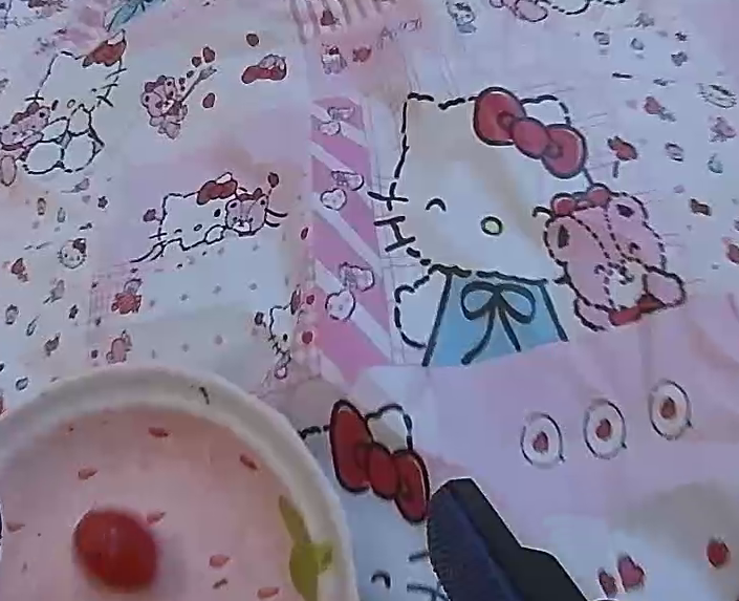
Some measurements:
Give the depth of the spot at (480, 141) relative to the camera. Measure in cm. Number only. 27.4
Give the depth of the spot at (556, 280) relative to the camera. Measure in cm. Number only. 23.0
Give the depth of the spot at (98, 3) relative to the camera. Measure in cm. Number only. 46.4
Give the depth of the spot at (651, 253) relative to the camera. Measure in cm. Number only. 22.3
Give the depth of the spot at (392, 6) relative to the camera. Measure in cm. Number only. 34.1
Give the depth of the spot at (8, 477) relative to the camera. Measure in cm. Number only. 24.2
